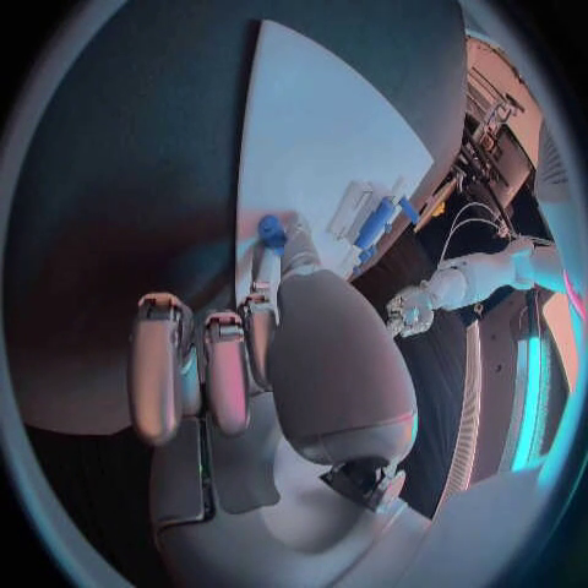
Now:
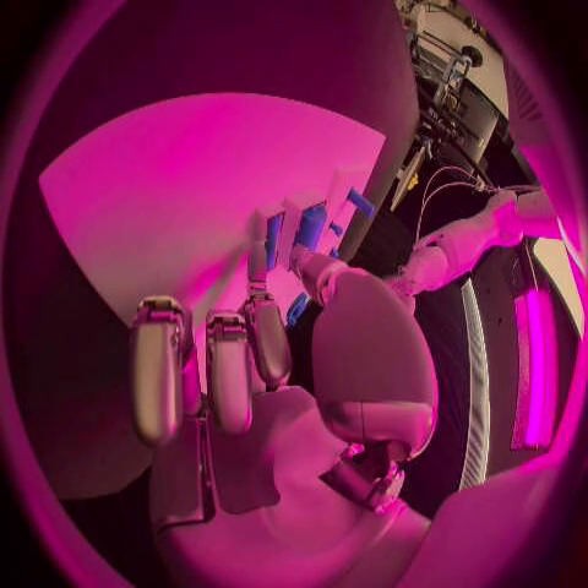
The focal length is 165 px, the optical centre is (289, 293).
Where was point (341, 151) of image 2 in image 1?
[407, 161]
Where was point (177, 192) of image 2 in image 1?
[328, 132]
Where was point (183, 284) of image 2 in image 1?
[290, 213]
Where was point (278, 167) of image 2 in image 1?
[376, 154]
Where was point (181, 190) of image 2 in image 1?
[331, 132]
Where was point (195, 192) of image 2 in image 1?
[335, 141]
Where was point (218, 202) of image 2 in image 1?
[341, 158]
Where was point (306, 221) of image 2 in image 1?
[383, 205]
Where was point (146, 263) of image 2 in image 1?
[282, 173]
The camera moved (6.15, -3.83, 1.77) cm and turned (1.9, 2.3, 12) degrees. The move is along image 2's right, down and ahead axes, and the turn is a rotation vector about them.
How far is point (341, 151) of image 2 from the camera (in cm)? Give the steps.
In image 1: (407, 161)
Lens distortion: too large to triangulate
Estimated depth ≈ 15.3 cm
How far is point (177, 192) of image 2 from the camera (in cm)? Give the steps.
In image 1: (328, 132)
Lens distortion: too large to triangulate
Estimated depth ≈ 6.7 cm
